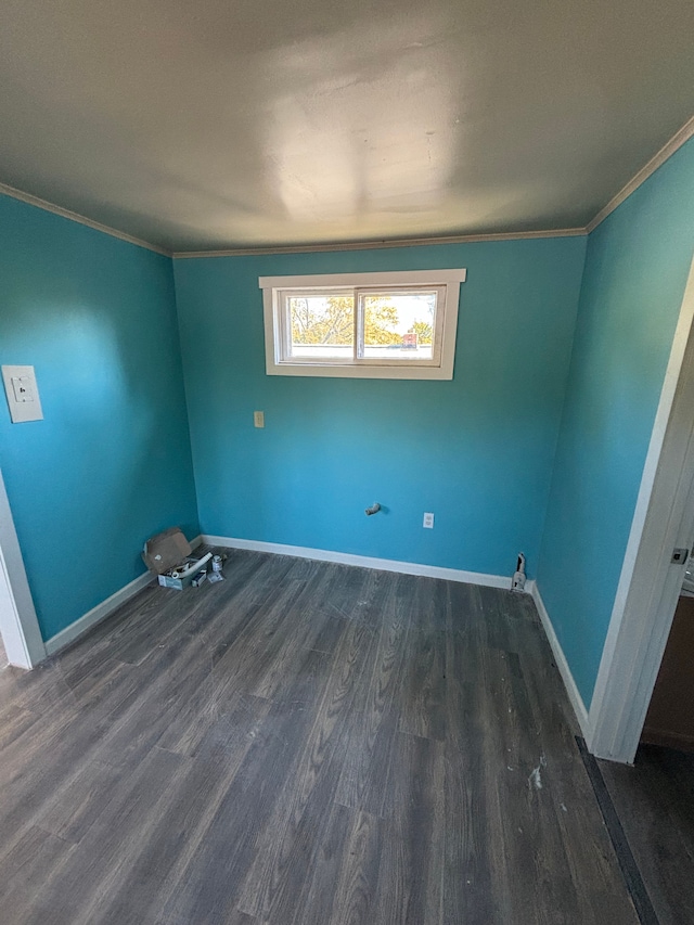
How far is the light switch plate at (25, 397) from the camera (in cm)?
169.6
